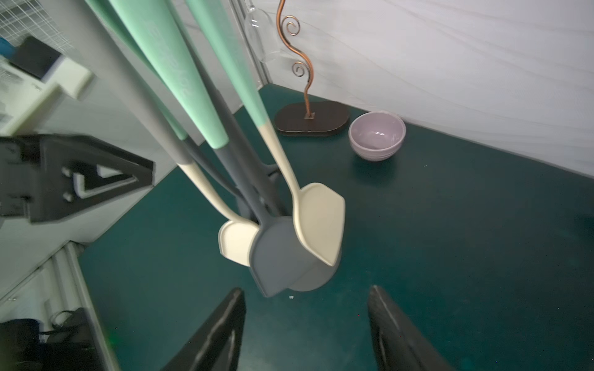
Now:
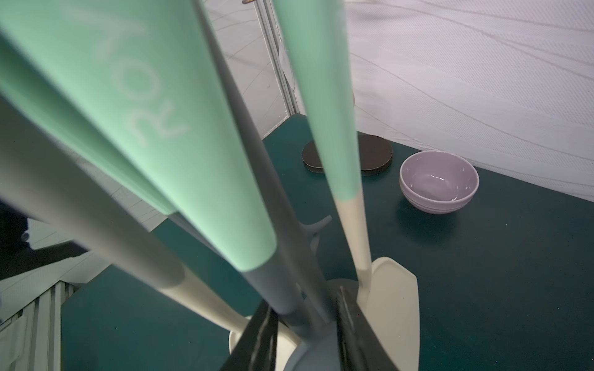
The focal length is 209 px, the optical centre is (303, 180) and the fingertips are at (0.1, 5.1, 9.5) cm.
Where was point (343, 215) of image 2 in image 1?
[265, 137]
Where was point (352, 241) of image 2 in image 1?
[275, 156]
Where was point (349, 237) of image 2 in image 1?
[272, 151]
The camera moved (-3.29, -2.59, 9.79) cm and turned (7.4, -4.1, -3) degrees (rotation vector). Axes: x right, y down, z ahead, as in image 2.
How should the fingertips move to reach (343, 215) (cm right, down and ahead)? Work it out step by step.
Match in image 1: (265, 137)
Lens distortion: small
Corrected for the turn = (265, 137) rotated by (-7.4, 4.1, 3) degrees = (282, 163)
Shift in x = 282 - 343 = -61 px
Pixels from centre = 282 - 303 = -21 px
Depth = (focal length * move right - pixels from centre * move ahead) / shift = (209 * (-3.29) - (-21) * 9.79) / (-61) = (-687.61 - (-205.59)) / (-61) = -482.02 / (-61) = 7.9 cm
Right of the camera = (x - centre x) * depth / focal length = (343 - 303) * 7.9 / 209 = 1.5 cm
Down from the camera = (y - centre y) * depth / focal length = (215 - 180) * 7.9 / 209 = 1.3 cm
From the fingertips = (right, down, depth) - fingertips = (1.5, 1.3, 7.9) - (0.1, 5.1, 9.5) = (1.4, -3.8, -1.6) cm
Between the fingers? no
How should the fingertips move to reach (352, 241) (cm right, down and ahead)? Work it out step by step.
Match in image 1: (275, 156)
Lens distortion: small, but non-square pixels can throw off triangulation
Depth by eye ≈ 9.4 cm
Right of the camera = (x - centre x) * depth / focal length = (352 - 303) * 9.4 / 209 = 2.2 cm
Down from the camera = (y - centre y) * depth / focal length = (241 - 180) * 9.4 / 209 = 2.7 cm
From the fingertips = (right, down, depth) - fingertips = (2.2, 2.7, 9.4) - (0.1, 5.1, 9.5) = (2.1, -2.4, -0.1) cm
Between the fingers? no
